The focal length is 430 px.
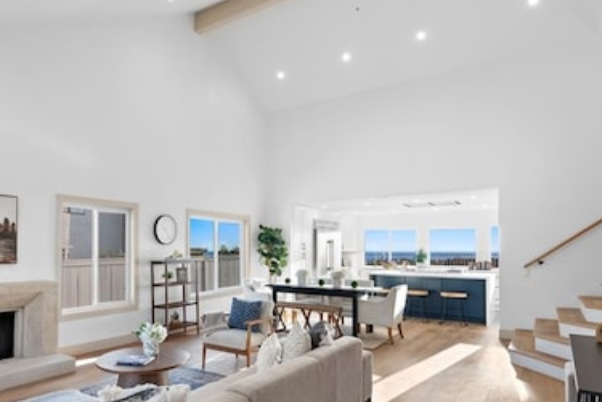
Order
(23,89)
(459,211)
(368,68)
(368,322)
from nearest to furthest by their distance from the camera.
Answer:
1. (23,89)
2. (368,322)
3. (368,68)
4. (459,211)

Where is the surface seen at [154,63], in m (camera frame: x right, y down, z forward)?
(-2.28, -2.08, 6.50)

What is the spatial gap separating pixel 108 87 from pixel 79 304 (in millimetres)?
2976

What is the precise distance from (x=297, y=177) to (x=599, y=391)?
23.1 ft

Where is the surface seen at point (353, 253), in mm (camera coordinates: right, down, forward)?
(1360, 1503, 12154)

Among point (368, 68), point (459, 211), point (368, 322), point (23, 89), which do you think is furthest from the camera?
point (459, 211)

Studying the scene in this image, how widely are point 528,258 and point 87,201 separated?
20.7 ft

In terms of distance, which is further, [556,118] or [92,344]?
[556,118]

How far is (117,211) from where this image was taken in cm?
584

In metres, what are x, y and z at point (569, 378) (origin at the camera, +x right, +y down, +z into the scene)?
(1.96, 1.35, 3.44)

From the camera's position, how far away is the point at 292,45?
25.6 ft

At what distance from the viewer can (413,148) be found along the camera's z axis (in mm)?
7856

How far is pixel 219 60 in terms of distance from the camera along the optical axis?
26.2ft

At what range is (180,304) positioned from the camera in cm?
629

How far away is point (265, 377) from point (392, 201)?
24.4ft

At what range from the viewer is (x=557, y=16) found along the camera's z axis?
6.72 metres

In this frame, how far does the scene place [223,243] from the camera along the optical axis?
7981 millimetres

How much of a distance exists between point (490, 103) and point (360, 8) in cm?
248

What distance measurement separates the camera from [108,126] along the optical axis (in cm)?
562

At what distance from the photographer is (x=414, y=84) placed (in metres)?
7.97

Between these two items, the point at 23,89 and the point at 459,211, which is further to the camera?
the point at 459,211

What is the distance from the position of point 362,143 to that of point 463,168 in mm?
1779
